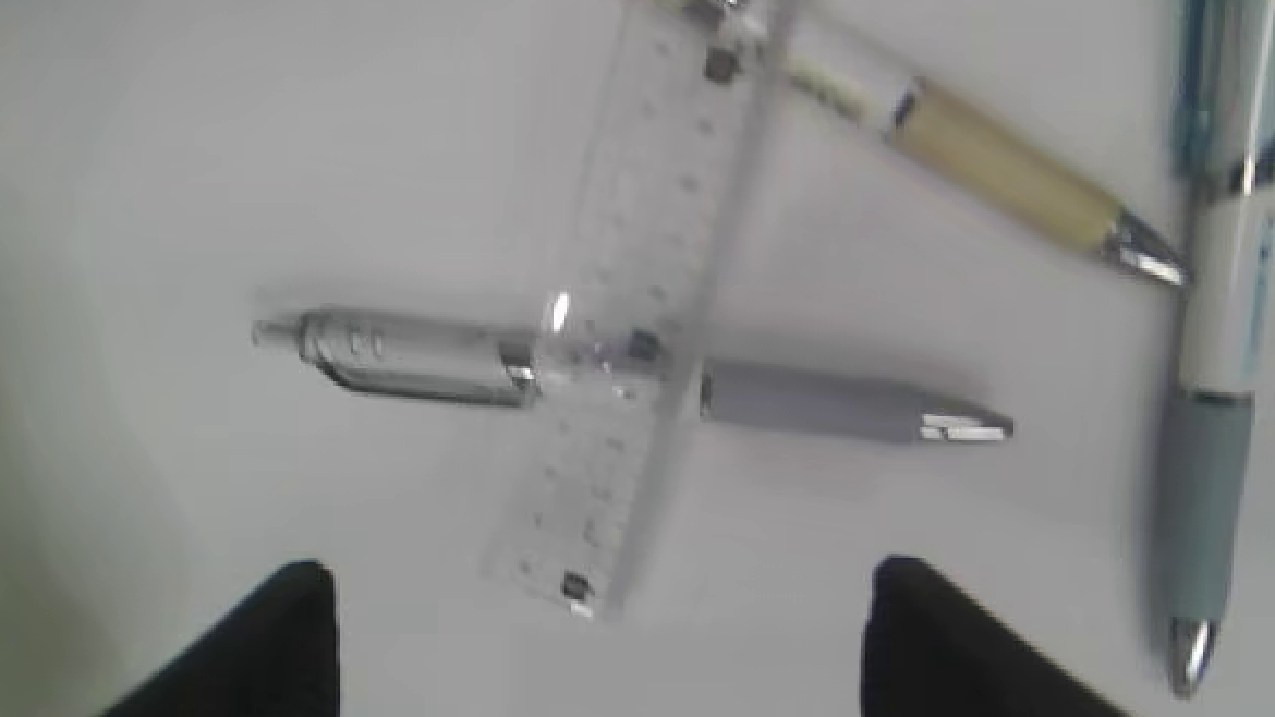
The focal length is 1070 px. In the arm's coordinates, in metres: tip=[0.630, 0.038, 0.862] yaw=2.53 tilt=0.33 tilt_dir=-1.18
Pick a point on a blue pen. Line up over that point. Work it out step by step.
Blue pen: pixel (1215, 367)
Going straight down, the gripper lands at: (725, 428)
Offset right in the image ≈ 0.081 m
Offset up in the image ≈ 0.019 m
Image right, in the arm's axes = (cos(yaw), sin(yaw)) = (cos(2.53), sin(2.53)) = (-0.819, 0.574)
Image up, in the arm's axes = (-sin(yaw), cos(yaw)) = (-0.574, -0.819)
Move = offset right * image right + offset up * image up = 0.081 * (-0.819, 0.574) + 0.019 * (-0.574, -0.819) = (-0.077, 0.031) m
Goal = tip + move = (0.630, 0.038) + (-0.077, 0.031) = (0.553, 0.069) m
Length of the move = sqrt((-0.077)^2 + 0.031^2) = 0.083 m
Lined up already (within 0.02 m)? 0.083 >= 0.02, so no
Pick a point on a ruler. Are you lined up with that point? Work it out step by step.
Ruler: pixel (652, 238)
Going straight down, the gripper lands at: (725, 428)
Offset right in the image ≈ -0.015 m
Offset up in the image ≈ 0.037 m
Image right, in the arm's axes = (cos(yaw), sin(yaw)) = (cos(2.53), sin(2.53)) = (-0.819, 0.574)
Image up, in the arm's axes = (-sin(yaw), cos(yaw)) = (-0.574, -0.819)
Move = offset right * image right + offset up * image up = -0.015 * (-0.819, 0.574) + 0.037 * (-0.574, -0.819) = (-0.009, -0.039) m
Goal = tip + move = (0.630, 0.038) + (-0.009, -0.039) = (0.621, -0.001) m
Length of the move = sqrt((-0.009)^2 + (-0.039)^2) = 0.040 m
Lined up (within 0.02 m)? 0.040 >= 0.02, so no
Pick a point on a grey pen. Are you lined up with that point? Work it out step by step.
Grey pen: pixel (818, 399)
Going straight down, the gripper lands at: (725, 428)
Offset right in the image ≈ 0.018 m
Offset up in the image ≈ 0.009 m
Image right, in the arm's axes = (cos(yaw), sin(yaw)) = (cos(2.53), sin(2.53)) = (-0.819, 0.574)
Image up, in the arm's axes = (-sin(yaw), cos(yaw)) = (-0.574, -0.819)
Move = offset right * image right + offset up * image up = 0.018 * (-0.819, 0.574) + 0.009 * (-0.574, -0.819) = (-0.020, 0.003) m
Goal = tip + move = (0.630, 0.038) + (-0.020, 0.003) = (0.610, 0.041) m
Length of the move = sqrt((-0.020)^2 + 0.003^2) = 0.02022 m
Lined up (within 0.02 m)? 0.02022 >= 0.02, so no
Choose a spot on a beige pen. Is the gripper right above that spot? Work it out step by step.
Beige pen: pixel (984, 162)
Going straight down, the gripper lands at: (725, 428)
Offset right in the image ≈ 0.043 m
Offset up in the image ≈ 0.052 m
Image right, in the arm's axes = (cos(yaw), sin(yaw)) = (cos(2.53), sin(2.53)) = (-0.819, 0.574)
Image up, in the arm's axes = (-sin(yaw), cos(yaw)) = (-0.574, -0.819)
Move = offset right * image right + offset up * image up = 0.043 * (-0.819, 0.574) + 0.052 * (-0.574, -0.819) = (-0.065, -0.018) m
Goal = tip + move = (0.630, 0.038) + (-0.065, -0.018) = (0.565, 0.020) m
Length of the move = sqrt((-0.065)^2 + (-0.018)^2) = 0.067 m
Lined up (within 0.02 m)? 0.067 >= 0.02, so no
